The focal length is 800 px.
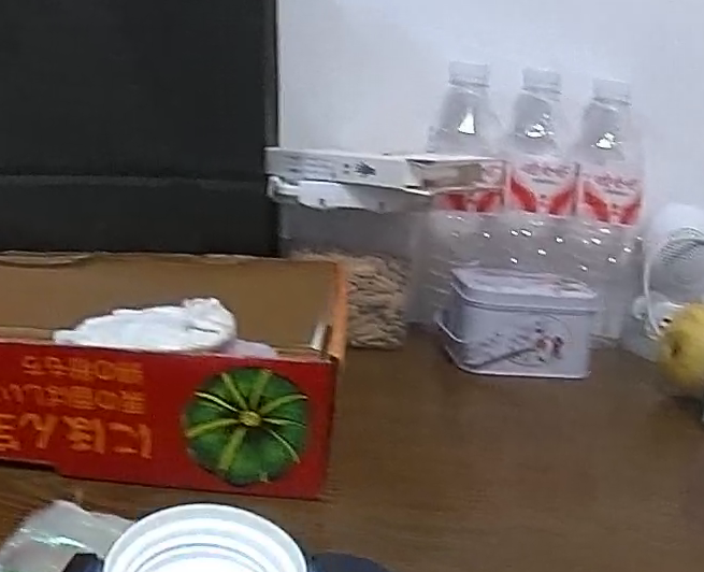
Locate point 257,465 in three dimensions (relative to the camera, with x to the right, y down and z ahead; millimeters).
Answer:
(-43, 83, 364)

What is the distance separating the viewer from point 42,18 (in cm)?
55.5

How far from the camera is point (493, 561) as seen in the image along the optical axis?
33.1 centimetres

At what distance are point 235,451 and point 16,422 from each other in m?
0.11

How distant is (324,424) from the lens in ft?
1.18

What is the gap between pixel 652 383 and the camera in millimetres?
585

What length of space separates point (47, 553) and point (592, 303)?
0.46m

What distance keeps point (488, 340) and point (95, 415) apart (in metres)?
0.30

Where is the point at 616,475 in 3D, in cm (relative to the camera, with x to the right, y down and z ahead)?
(15.1, 10.1, 42.5)

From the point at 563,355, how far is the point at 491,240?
11.8cm

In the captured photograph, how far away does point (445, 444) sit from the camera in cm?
44.9

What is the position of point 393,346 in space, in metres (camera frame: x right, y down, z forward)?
(0.032, 0.046, 0.614)

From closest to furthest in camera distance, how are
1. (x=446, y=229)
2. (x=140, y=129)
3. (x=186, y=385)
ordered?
(x=186, y=385)
(x=140, y=129)
(x=446, y=229)

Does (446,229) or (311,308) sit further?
(446,229)

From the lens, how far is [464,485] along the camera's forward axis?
399 millimetres

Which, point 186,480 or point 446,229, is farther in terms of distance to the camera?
point 446,229

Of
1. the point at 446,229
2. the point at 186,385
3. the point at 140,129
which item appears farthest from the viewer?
the point at 446,229

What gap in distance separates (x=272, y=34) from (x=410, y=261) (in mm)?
197

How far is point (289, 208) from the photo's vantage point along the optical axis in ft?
1.95

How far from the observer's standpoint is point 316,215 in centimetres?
59.4

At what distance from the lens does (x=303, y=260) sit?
22.42 inches

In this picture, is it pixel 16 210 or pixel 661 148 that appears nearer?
pixel 16 210

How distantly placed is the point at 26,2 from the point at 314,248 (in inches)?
11.56
